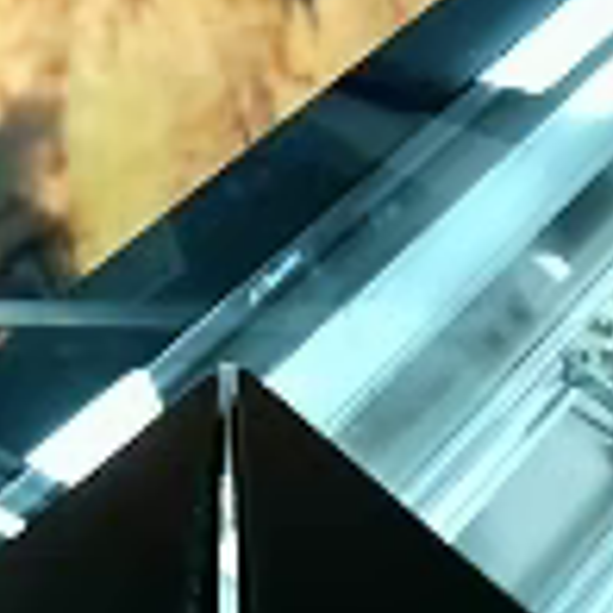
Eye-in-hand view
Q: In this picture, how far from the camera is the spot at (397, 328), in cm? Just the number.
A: 58
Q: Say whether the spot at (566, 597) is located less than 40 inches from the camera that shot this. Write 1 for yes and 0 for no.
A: 1
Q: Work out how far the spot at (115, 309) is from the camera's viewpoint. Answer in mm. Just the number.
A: 487
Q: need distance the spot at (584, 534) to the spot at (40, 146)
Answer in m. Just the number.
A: 0.38
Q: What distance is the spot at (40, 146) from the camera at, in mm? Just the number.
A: 446
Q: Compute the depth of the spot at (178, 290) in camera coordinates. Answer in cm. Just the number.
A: 51
